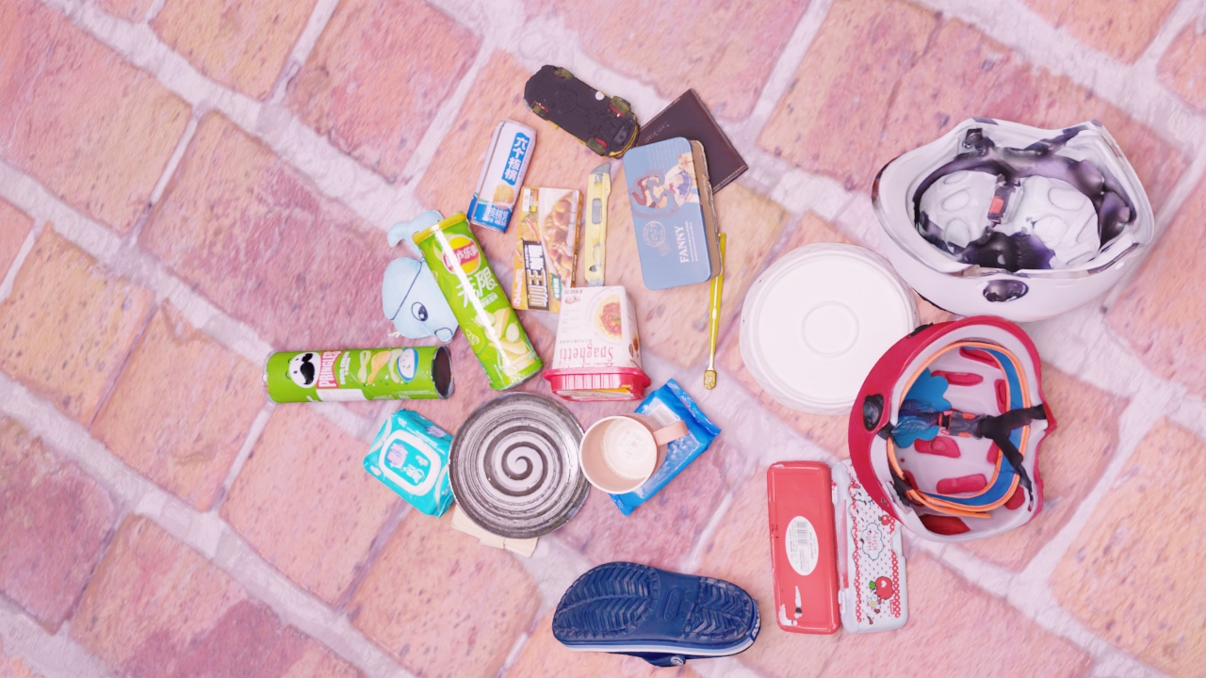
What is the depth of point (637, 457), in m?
0.919
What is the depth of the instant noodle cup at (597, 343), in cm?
102.6
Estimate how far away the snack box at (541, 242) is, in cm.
107.7
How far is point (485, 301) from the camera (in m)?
1.017
